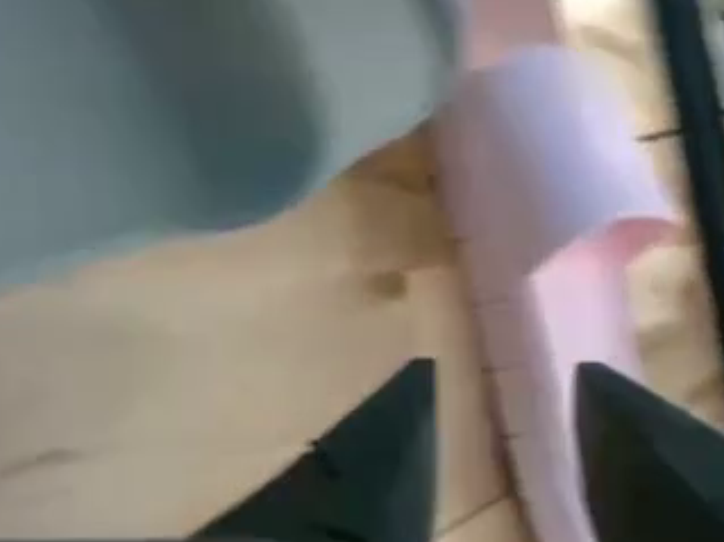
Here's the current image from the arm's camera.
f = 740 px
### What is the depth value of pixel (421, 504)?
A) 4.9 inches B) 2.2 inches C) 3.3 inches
C

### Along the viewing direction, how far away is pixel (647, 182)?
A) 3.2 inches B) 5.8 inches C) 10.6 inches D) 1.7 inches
C

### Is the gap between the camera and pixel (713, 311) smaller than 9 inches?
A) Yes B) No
B

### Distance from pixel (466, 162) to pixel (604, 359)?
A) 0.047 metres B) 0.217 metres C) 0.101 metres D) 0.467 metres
C

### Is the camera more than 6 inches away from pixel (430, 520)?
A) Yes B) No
B

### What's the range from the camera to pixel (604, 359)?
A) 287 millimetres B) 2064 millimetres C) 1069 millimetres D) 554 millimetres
A

